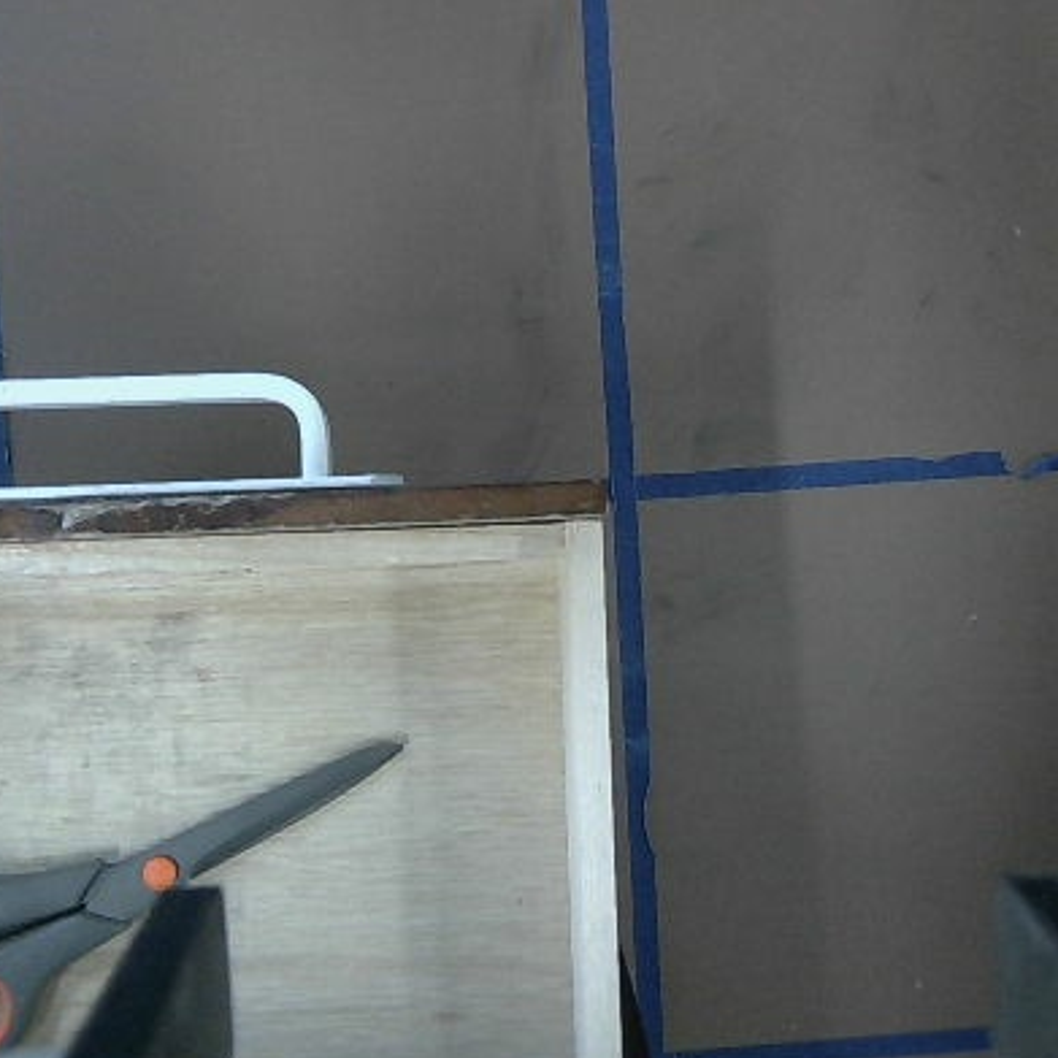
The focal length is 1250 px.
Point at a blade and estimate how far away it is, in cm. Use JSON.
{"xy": [234, 832], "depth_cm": 38.1}
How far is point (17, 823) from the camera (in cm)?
38.4
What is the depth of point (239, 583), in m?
0.39
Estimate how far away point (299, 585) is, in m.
0.39
